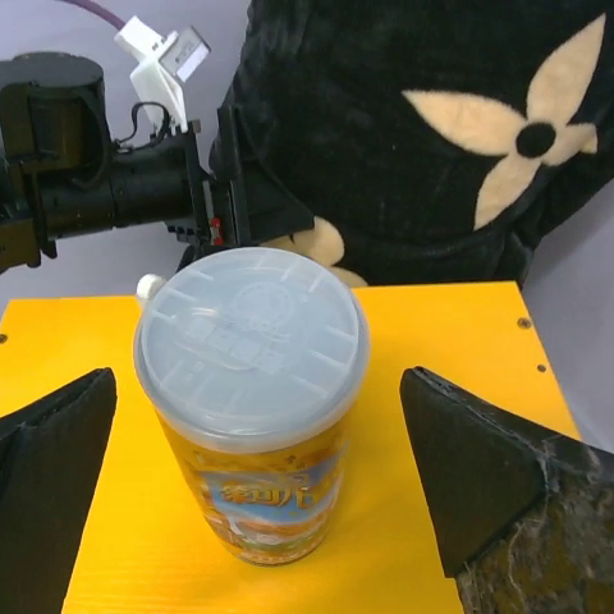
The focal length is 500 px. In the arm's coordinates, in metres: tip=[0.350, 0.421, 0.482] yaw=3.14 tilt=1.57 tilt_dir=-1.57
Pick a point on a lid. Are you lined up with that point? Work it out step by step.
Lid: at (252, 338)
Going straight down, the gripper lands at: (259, 375)
Gap right in the picture ≈ 0.000 m
Gap up in the picture ≈ -0.003 m
Picture right, in the arm's axes = (cos(yaw), sin(yaw)) = (cos(3.14), sin(3.14)) = (-1.000, 0.002)
Picture up, in the arm's axes = (-sin(yaw), cos(yaw)) = (-0.002, -1.000)
Move = gap right × picture right + gap up × picture up = 0.000 × (-1.000, 0.002) + (-0.003) × (-0.002, -1.000) = (0.000, 0.003) m
New position = tip + move = (0.350, 0.421) + (0.000, 0.003) = (0.350, 0.424) m
Distance to move = √(0.000² + 0.003²) = 0.003 m
Lined up (within 0.02 m)? 0.003 < 0.02, so yes
